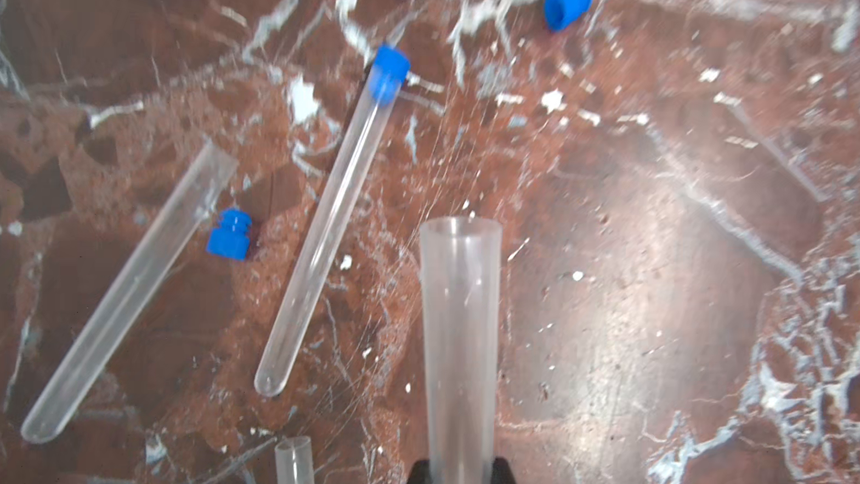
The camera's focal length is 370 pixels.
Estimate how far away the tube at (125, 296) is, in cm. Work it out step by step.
Real size ≈ 1.8 cm
Opposite edges: (110, 286), (143, 308)
Size in pixels = √((143 − 110)² + (308 − 286)²) = 40 px
Depth = focal length × real size / size in pixels = 370 × 1.8 / 40 = 16.6 cm
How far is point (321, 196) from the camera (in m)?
0.18
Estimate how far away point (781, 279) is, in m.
0.19
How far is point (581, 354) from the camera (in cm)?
18.2
